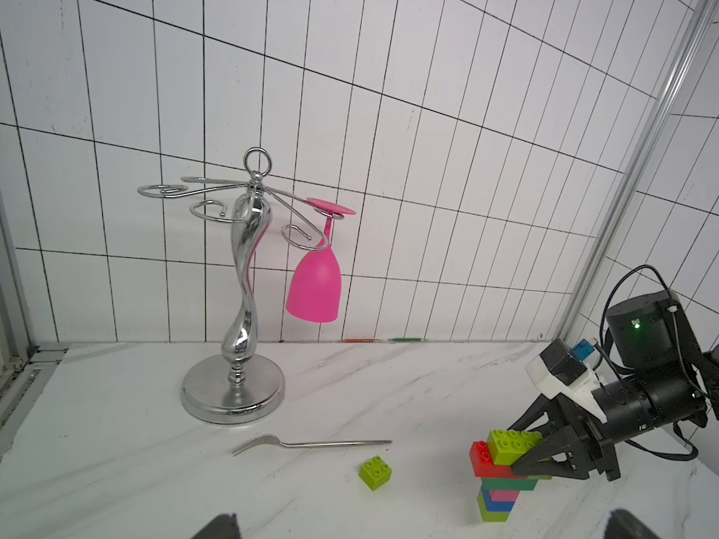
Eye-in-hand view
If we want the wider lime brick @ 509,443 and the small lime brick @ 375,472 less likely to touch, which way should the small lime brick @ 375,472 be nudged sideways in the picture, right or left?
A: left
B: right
A: left
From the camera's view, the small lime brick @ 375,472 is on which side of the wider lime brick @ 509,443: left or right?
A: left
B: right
A: left
